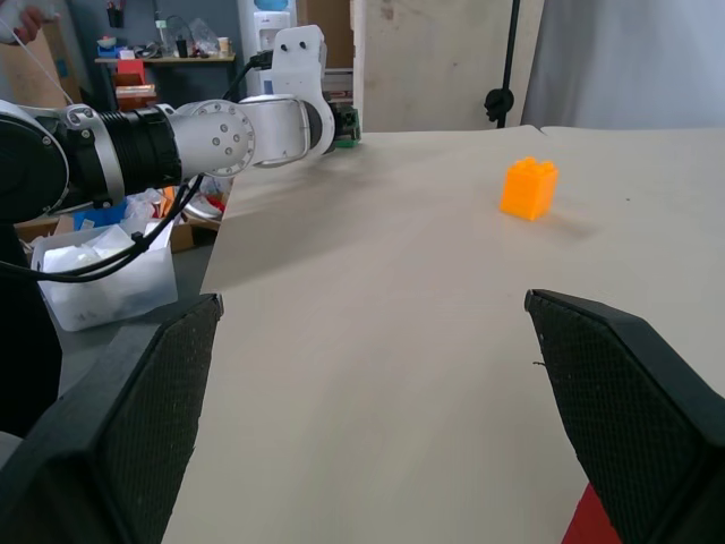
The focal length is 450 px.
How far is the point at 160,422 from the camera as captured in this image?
0.07m

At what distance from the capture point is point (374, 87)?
42.64 inches

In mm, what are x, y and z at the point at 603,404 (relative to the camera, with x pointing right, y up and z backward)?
(41, -22, -74)

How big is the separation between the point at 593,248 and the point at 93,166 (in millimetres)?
362

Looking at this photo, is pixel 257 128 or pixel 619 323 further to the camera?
pixel 257 128

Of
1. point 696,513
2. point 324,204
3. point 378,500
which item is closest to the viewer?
point 696,513

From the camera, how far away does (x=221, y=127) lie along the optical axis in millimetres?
348

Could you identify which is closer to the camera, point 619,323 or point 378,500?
point 619,323

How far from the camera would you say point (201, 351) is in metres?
0.09

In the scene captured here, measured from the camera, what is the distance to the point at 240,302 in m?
0.27

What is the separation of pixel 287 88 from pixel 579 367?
1.300 feet

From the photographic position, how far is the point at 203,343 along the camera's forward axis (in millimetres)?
90

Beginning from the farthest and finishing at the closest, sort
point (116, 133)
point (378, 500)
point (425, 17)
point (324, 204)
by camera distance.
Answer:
point (425, 17), point (324, 204), point (116, 133), point (378, 500)

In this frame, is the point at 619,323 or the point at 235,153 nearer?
the point at 619,323

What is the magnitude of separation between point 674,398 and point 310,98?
40.6 centimetres

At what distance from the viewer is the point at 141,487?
6.2cm

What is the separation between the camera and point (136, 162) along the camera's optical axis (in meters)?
0.32

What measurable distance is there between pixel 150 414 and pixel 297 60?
0.41 meters

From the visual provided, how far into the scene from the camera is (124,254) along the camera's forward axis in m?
0.35

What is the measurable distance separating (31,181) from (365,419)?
9.48 inches

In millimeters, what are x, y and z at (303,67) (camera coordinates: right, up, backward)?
(-49, 188, -411)

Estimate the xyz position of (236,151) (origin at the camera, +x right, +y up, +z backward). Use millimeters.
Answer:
(-96, 96, -358)

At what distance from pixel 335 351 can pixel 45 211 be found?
20.7 centimetres
